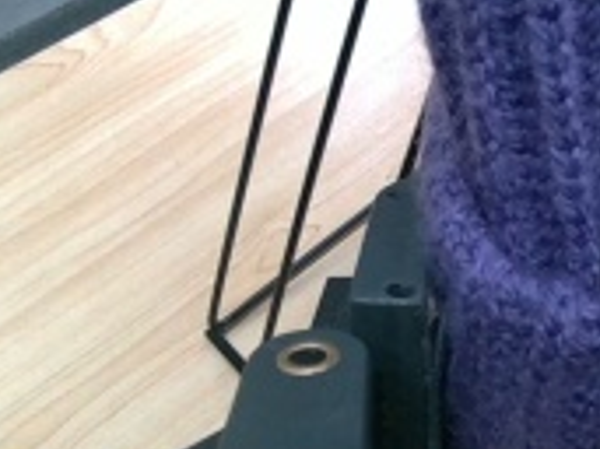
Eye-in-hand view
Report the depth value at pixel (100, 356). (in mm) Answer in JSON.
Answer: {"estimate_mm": 312}
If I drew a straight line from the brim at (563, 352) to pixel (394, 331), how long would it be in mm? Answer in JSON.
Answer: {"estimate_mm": 17}
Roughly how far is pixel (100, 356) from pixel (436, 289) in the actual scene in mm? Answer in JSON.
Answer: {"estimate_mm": 253}
